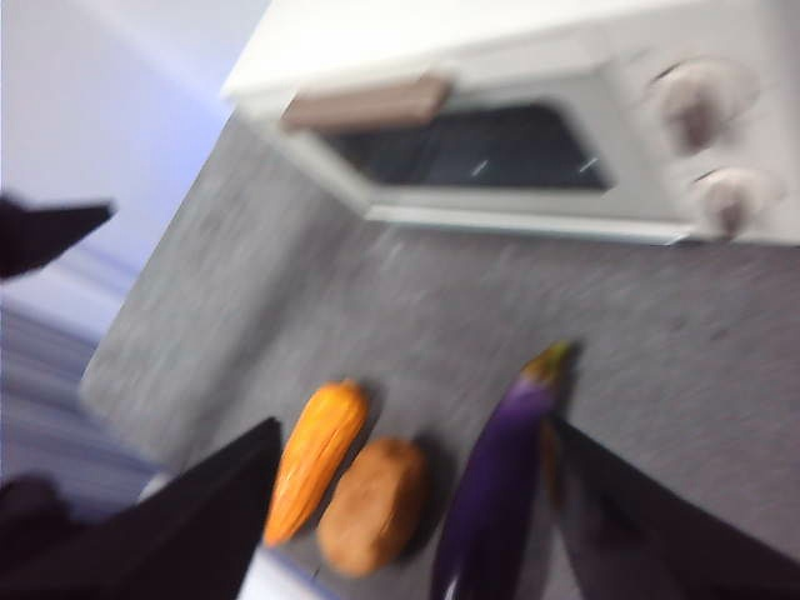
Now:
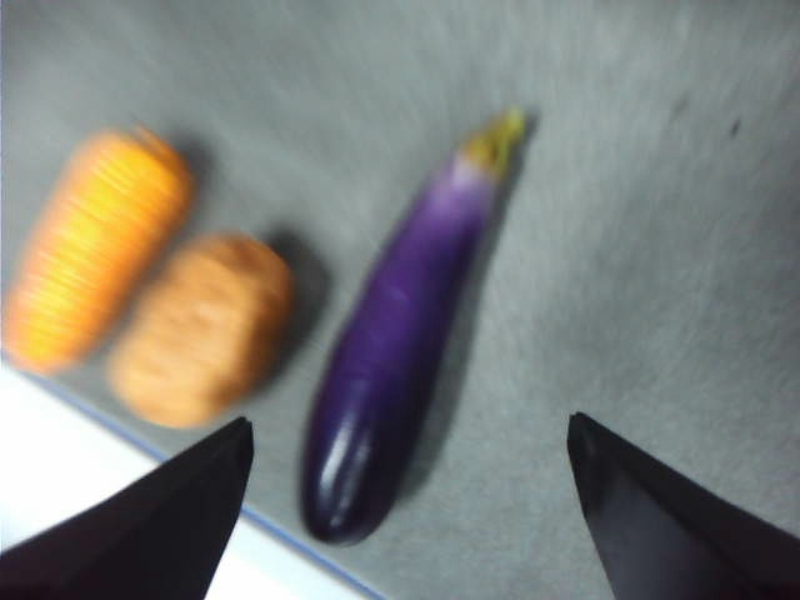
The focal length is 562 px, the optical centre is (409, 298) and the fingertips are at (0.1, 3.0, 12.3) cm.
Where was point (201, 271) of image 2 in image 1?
[370, 459]
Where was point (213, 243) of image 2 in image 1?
[377, 440]
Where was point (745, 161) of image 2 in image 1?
[729, 356]
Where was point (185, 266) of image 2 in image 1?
[363, 461]
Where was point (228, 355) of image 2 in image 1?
[385, 516]
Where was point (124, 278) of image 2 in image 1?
[329, 473]
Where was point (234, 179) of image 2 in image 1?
[393, 403]
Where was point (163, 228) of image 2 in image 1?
[352, 438]
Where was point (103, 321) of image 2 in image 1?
[315, 505]
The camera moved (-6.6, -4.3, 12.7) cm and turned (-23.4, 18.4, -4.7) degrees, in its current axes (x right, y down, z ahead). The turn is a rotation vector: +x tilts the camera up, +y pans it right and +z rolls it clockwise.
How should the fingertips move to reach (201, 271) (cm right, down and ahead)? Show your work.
In image 1: (370, 459)
Lens distortion: small
Without the rotation = (370, 459) rotated by (23.4, -18.4, 4.7) degrees = (175, 215)
Disparity in y = 215 - 271 = -56 px
Pixels from centre = 215 - 298 = -83 px
Depth = (focal length × move down - pixels from centre × move ahead) / disparity = (562 × (-4.3) - (-83) × 12.7) / (-56) = (-2416.6 - (-1054.1)) / (-56) = -1362.5 / (-56) = 24.3 cm
Right of the camera = (x - centre x) × depth / focal length = (201 - 409) × 24.3 / 562 = -9.0 cm
Down from the camera = (y - centre y) × depth / focal length = (271 - 298) × 24.3 / 562 = -1.2 cm
Offset = (right, down, depth) - fingertips = (-9.0, -1.2, 24.3) - (0.1, 3.0, 12.3) = (-9.1, -4.2, 12.0) cm
Is that point where the fingertips would close? no
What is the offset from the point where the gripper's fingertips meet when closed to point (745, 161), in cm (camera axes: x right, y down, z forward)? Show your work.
In image 1: (729, 356)
Lens distortion: small
Without the rotation = (729, 356) rotated by (23.4, -18.4, 4.7) degrees = (530, 143)
Disparity in x = 530 - 745 = -215 px
Pixels from centre = 530 - 409 = 121 px
Depth = (focal length × move right - pixels from centre × move ahead) / disparity = (562 × (-6.6) - 121 × 12.7) / (-215) = (-3709.2 - 1536.7) / (-215) = -5245.9 / (-215) = 24.4 cm
Right of the camera = (x - centre x) × depth / focal length = (745 - 409) × 24.4 / 562 = 14.6 cm
Down from the camera = (y - centre y) × depth / focal length = (161 - 298) × 24.4 / 562 = -5.9 cm
Offset = (right, down, depth) - fingertips = (14.6, -5.9, 24.4) - (0.1, 3.0, 12.3) = (14.5, -8.9, 12.1) cm
Is that point where the fingertips would close? no
